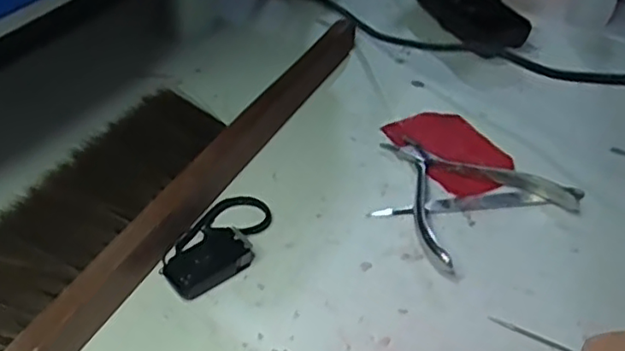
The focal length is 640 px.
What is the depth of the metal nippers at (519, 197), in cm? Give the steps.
Endpoints: (380, 143), (581, 199)
Actual size ≈ 12.9 cm
Size in the image = √((581 - 380)² + (199 - 143)²) = 209 px
Depth = focal length · actual size / size in the image = 640 · 12.9 / 209 = 39.5 cm
